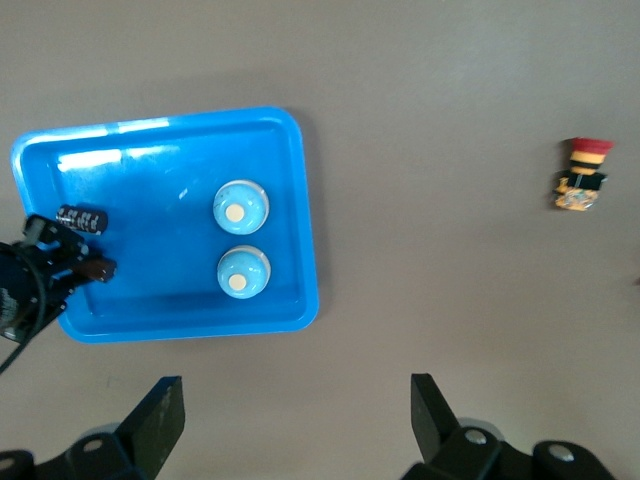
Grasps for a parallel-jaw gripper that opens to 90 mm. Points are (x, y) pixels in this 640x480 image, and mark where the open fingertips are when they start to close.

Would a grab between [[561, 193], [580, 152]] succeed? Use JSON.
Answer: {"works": false, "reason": "too_narrow"}

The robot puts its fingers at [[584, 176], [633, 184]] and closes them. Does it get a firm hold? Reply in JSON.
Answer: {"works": false, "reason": "finger_hits_object"}

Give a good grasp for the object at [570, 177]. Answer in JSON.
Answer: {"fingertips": [[542, 169], [611, 180]]}

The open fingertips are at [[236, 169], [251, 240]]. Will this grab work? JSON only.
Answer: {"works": true}

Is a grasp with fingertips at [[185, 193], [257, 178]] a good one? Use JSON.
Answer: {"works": false, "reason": "slips"}

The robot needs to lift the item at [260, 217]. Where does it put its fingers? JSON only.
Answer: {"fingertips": [[220, 176], [265, 234]]}

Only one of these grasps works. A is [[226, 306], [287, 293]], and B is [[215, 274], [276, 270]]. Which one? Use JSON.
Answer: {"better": "B", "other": "slips"}

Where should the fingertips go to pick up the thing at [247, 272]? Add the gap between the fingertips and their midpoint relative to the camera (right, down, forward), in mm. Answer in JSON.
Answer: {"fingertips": [[216, 250], [273, 287]], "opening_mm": 82, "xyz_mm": [-94, 34, 472]}

